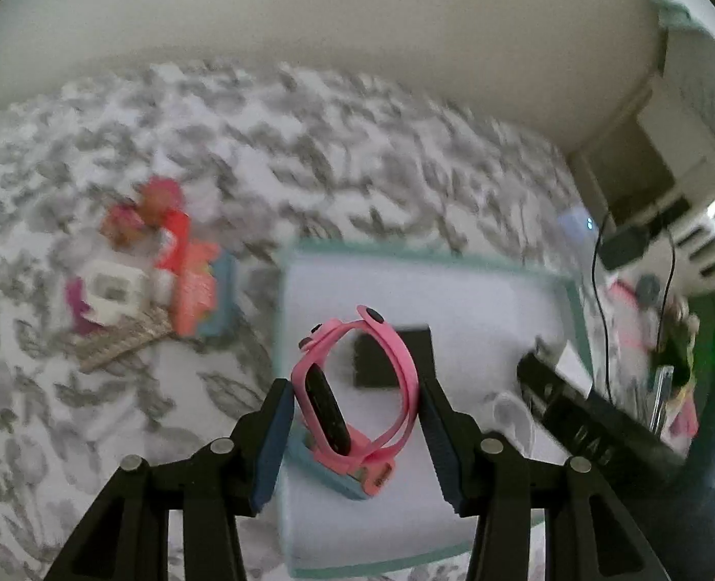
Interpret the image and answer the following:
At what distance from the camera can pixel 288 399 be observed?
10.9cm

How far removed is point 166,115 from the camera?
27.5 cm

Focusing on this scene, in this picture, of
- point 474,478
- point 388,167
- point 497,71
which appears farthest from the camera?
point 497,71

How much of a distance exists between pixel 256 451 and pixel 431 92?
500 mm

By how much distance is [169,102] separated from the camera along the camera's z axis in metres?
0.284

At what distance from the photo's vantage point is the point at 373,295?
0.804 feet

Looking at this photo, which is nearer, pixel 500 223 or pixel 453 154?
pixel 500 223

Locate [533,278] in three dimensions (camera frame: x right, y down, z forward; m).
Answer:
(0.176, -0.013, 0.281)

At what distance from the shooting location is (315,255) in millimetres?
233

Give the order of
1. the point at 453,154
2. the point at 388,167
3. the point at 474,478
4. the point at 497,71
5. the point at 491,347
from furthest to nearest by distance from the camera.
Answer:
the point at 497,71, the point at 453,154, the point at 388,167, the point at 491,347, the point at 474,478

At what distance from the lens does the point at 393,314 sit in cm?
24.3

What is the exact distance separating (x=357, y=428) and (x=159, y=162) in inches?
11.73

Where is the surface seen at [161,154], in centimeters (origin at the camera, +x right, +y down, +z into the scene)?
(-19.4, -13.9, 24.8)

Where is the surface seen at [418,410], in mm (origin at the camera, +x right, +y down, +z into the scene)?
(24, 46, 113)

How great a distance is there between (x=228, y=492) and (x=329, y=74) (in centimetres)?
46.0

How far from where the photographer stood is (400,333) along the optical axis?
0.208 m

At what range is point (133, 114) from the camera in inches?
10.50

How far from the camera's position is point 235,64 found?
1.102 feet

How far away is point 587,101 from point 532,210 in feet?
1.056

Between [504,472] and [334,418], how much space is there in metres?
0.073

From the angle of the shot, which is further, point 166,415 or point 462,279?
point 462,279

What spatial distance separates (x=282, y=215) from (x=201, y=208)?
7.2 centimetres

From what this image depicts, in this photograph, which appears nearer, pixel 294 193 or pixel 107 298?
pixel 107 298
